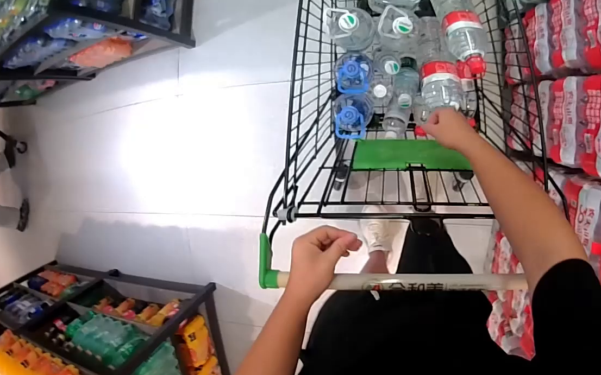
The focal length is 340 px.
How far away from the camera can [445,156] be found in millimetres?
652

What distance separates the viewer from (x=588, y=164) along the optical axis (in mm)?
564

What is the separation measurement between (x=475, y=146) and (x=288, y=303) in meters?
0.355

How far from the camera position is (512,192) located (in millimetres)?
357

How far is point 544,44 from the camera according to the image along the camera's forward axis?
2.512ft

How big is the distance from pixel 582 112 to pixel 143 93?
1.924m

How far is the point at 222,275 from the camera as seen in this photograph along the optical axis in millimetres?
1695

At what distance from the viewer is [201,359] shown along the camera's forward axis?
1461mm

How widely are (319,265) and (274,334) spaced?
0.367 feet

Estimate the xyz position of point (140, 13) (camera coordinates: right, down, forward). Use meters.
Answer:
(-0.662, -0.722, 1.115)

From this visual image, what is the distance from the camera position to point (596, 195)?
0.523 meters

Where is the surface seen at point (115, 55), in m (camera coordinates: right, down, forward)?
(-0.929, -0.682, 1.392)

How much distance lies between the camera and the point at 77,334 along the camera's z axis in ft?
3.801

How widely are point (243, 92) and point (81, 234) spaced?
1491mm

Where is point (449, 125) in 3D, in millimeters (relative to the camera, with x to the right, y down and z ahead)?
(244, -108, 509)

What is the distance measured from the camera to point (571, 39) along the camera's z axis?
605 millimetres
